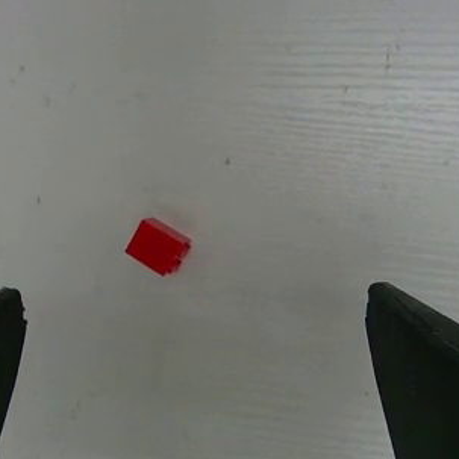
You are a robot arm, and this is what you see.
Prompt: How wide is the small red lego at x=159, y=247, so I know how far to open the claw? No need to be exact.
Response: 2 cm

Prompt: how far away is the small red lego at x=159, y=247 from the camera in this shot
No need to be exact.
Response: 25 cm

